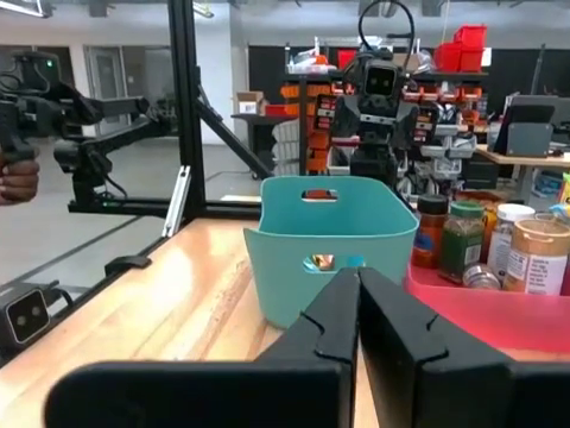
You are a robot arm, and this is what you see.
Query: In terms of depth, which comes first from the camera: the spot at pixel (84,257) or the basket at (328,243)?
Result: The basket at (328,243).
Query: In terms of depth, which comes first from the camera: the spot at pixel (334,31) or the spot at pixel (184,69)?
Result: The spot at pixel (184,69).
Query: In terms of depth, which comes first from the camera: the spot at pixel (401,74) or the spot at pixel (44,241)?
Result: The spot at pixel (401,74).
